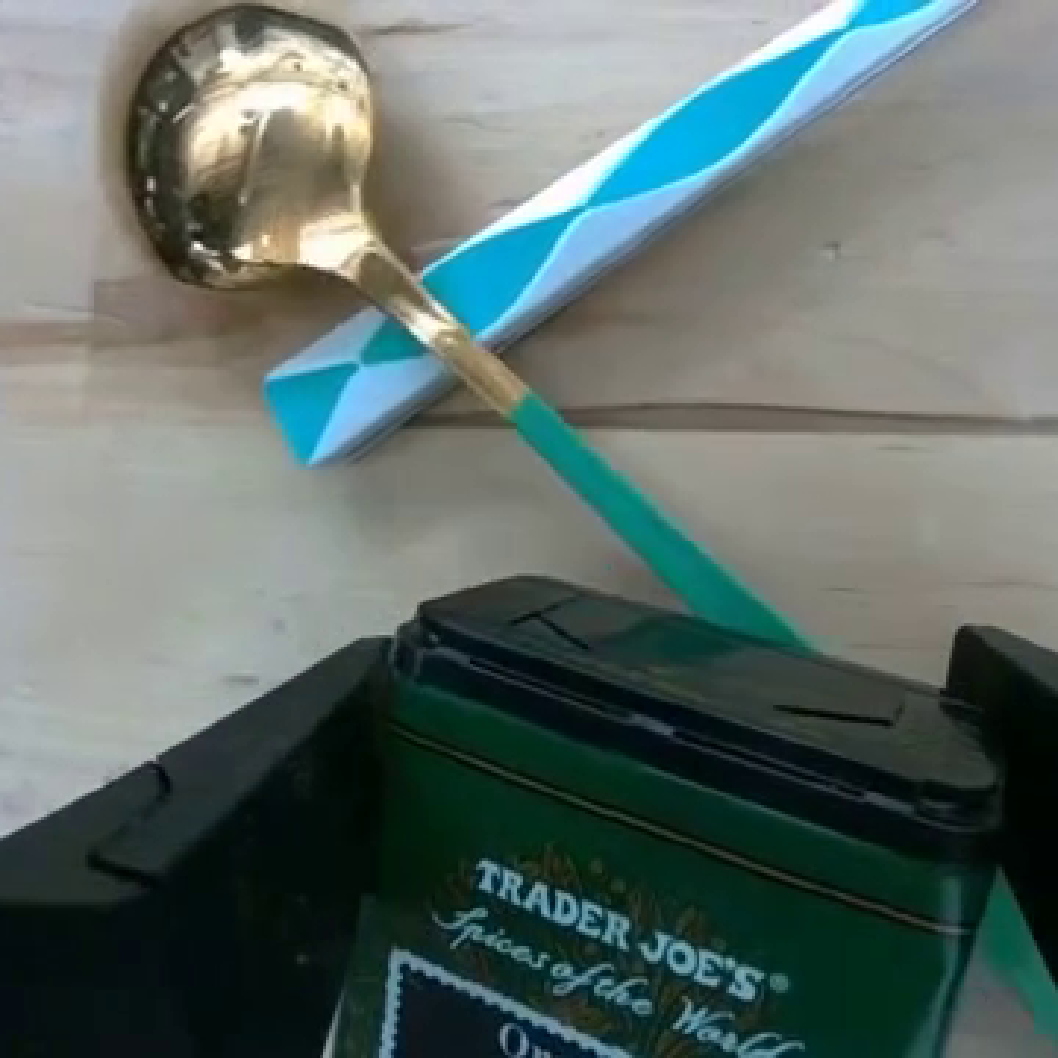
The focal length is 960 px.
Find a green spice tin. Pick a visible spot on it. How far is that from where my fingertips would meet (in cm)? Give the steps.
Where the fingertips would meet: pixel (699, 689), depth: about 10.9 cm
Green spice tin: pixel (692, 821), depth: about 7.9 cm
Ahead = object depth - fingertip depth = 7.9 - 10.9 = -3.0 cm
Right of the fingertips: about -0.3 cm
Down from the fingertips: about 0.6 cm
Straight-line distance = sqrt(ahead^2 + right^2 + down^2) = sqrt((-3.0)^2 + (-0.3)^2 + 0.6^2) = 3.1 cm
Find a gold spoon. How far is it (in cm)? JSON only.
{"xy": [254, 98], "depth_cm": 12.9}
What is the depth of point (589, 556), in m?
0.127
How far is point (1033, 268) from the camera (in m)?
0.113
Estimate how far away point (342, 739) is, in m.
0.086
